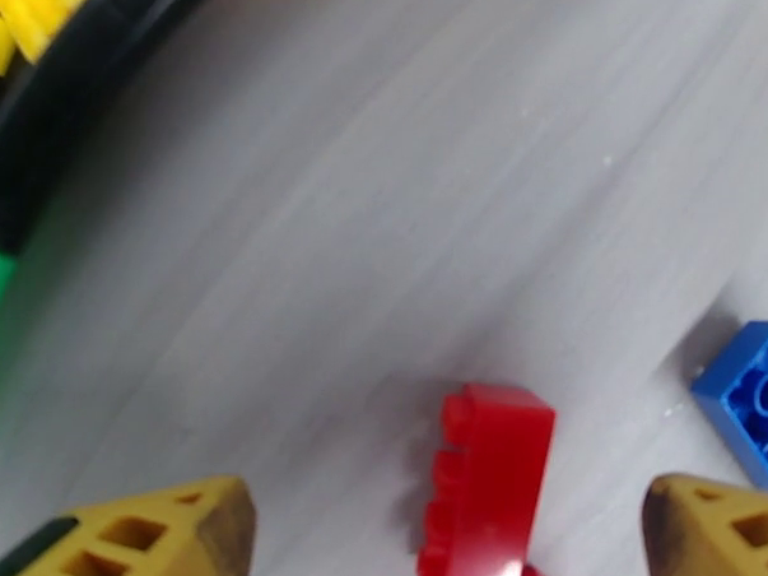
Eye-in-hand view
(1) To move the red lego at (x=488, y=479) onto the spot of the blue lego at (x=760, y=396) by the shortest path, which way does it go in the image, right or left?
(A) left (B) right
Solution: (B)
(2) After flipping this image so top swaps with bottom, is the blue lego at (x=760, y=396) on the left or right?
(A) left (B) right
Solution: (B)
